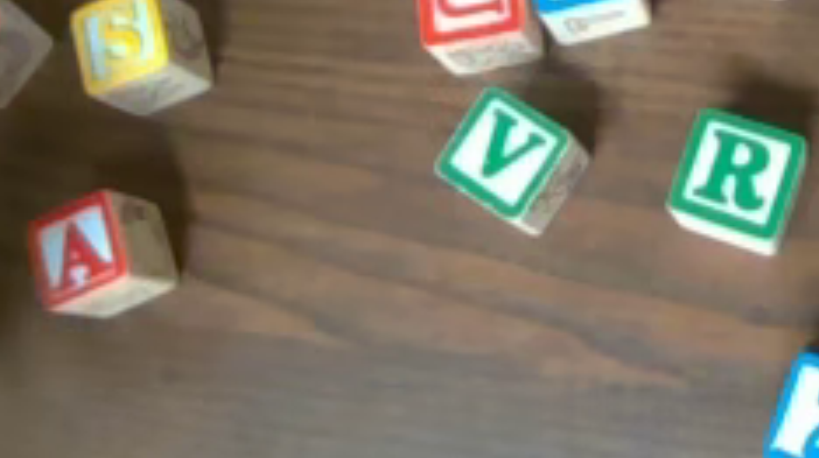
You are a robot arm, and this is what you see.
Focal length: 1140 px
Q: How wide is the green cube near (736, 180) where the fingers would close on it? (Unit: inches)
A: 1.2 in wide.
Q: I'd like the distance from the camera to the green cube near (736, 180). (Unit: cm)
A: Close to 30.1 cm.
